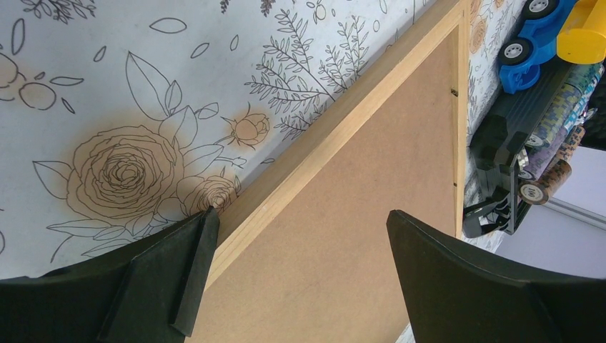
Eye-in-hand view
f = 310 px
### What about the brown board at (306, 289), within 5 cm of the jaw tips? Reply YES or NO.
NO

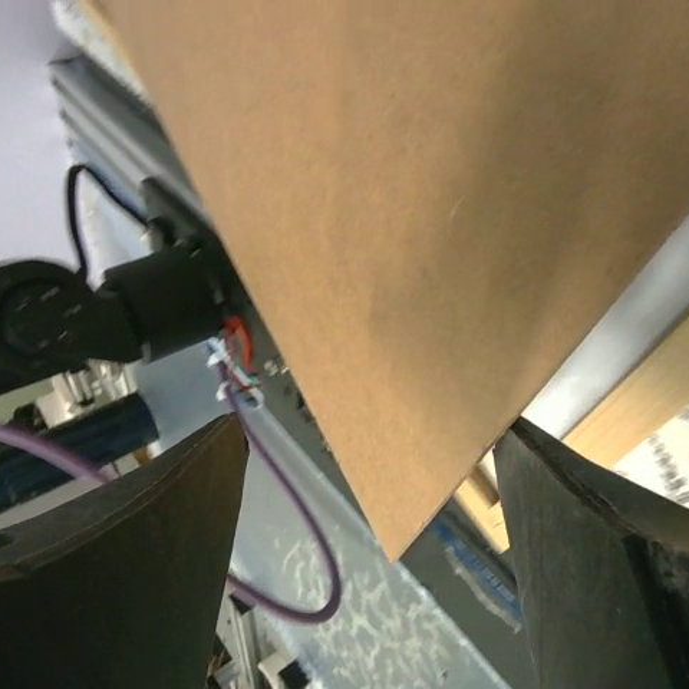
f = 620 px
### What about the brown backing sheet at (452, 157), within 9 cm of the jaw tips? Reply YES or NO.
YES

